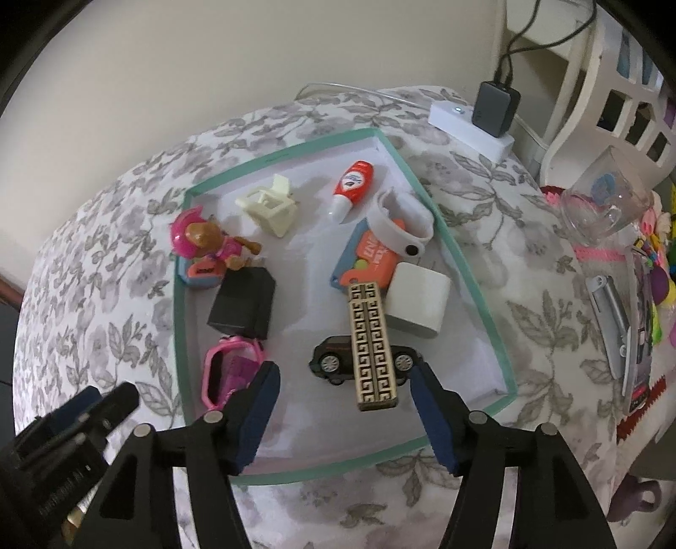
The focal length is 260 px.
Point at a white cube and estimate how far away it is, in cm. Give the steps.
Pixel: (418, 292)
Edges: (387, 292), (445, 308)
Size in the image = sqrt((445 - 387)^2 + (308 - 292)^2) = 60 px
Actual size: about 4.1 cm
Distance = focal length * actual size / size in the image = 260 * 4.1 / 60 = 17.8 cm
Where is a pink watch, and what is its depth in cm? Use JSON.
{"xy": [212, 395], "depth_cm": 16.9}
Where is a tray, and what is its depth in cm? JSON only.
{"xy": [317, 433], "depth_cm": 16.6}
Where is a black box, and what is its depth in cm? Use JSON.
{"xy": [243, 303], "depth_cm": 17.9}
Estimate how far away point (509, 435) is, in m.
0.063
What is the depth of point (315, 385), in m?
0.179
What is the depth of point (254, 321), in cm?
17.5
